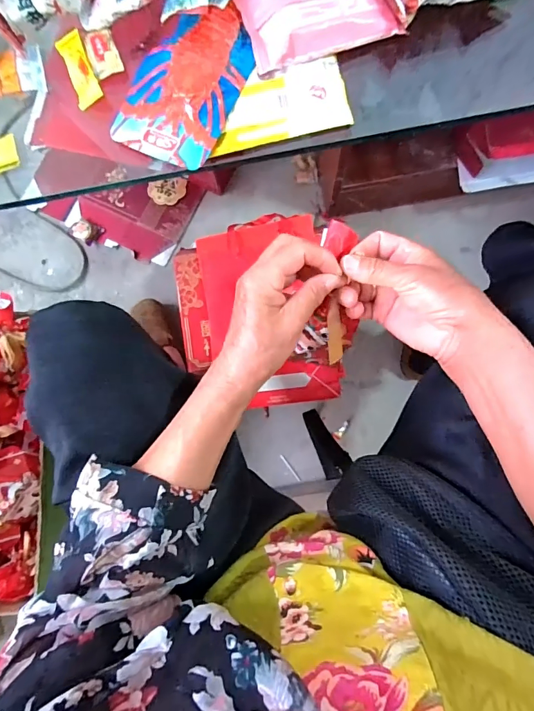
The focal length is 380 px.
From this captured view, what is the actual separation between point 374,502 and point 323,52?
1.358 ft

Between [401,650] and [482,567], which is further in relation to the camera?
[482,567]

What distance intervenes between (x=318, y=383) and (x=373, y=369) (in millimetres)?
280

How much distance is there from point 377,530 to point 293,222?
0.456 metres

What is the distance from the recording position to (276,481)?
2.547 feet

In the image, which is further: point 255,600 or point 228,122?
point 228,122

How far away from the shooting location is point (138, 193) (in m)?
0.862

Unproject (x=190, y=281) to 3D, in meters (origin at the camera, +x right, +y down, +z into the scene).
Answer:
(-0.125, -0.120, 0.624)

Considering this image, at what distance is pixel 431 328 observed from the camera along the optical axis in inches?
11.94

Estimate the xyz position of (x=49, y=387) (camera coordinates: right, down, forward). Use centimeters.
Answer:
(-17.9, 2.7, 31.7)

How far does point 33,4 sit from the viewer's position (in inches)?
13.38

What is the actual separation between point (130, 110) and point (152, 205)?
0.533 m

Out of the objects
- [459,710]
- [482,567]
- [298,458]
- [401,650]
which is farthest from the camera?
[298,458]

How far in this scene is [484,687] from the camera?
0.217 metres

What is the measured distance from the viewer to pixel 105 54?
364 millimetres

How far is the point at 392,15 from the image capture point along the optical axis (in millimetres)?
340

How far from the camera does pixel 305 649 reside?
248 mm

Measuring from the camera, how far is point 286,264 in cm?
29.5

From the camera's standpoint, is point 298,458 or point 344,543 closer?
point 344,543

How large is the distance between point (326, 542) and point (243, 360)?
0.195 meters

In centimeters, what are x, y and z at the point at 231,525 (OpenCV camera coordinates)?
(-3.4, 16.7, 37.8)

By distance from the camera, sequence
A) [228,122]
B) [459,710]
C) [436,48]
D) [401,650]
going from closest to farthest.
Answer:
[459,710] → [401,650] → [228,122] → [436,48]

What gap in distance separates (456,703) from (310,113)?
432mm
